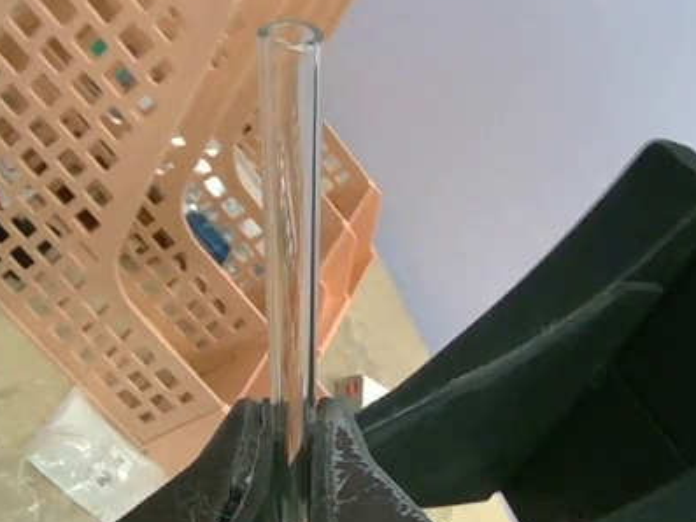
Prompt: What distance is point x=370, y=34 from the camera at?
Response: ~82.2 centimeters.

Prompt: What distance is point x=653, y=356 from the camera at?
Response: ~16.6 centimeters.

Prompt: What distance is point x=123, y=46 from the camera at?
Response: ~34.5 centimeters.

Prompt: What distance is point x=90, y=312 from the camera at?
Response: ~44.8 centimeters.

